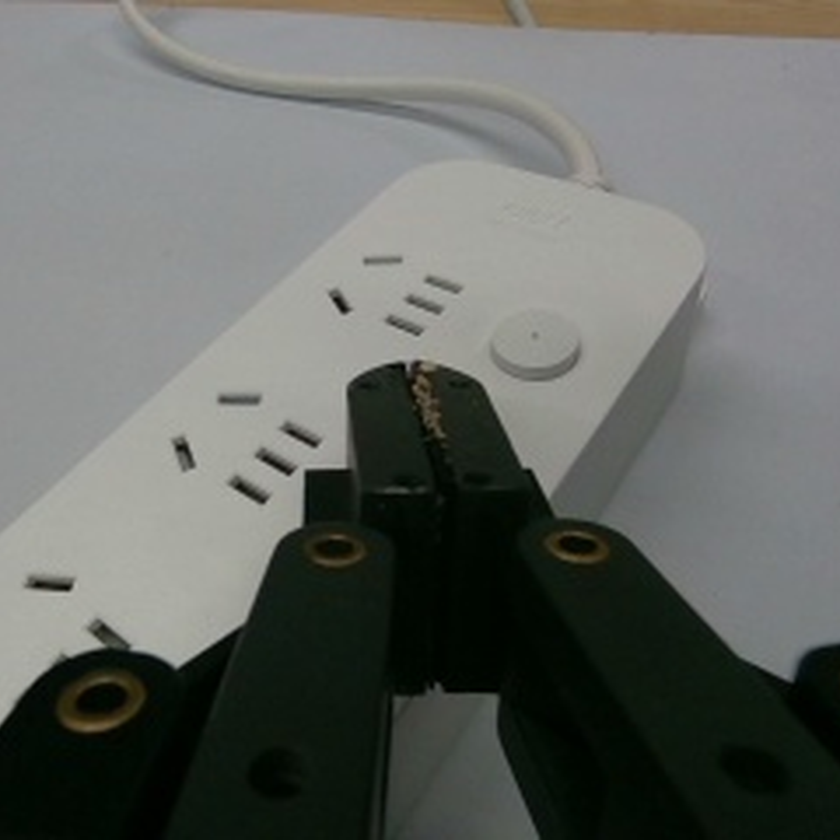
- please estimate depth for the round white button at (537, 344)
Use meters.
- 0.126 m.
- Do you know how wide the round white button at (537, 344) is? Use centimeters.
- 1.4 cm.
